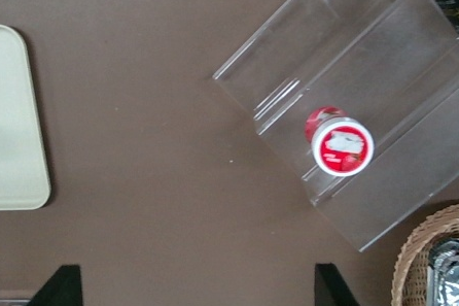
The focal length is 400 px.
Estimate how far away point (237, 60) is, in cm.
52.1
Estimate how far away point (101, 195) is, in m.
0.58
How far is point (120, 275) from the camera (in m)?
0.61
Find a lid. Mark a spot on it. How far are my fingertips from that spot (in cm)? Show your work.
Where the fingertips would meet: at (200, 266), depth ≈ 15.5 cm
Lid: at (342, 144), depth ≈ 36.4 cm
Forward = object depth - fingertip depth = 36.4 - 15.5 = 20.9 cm
Right of the fingertips ≈ 11.7 cm
Down from the fingertips ≈ -4.0 cm
Total distance = √(forward² + right² + down²) = √(20.9² + 11.7² + (-4.0)²) = 24.3 cm
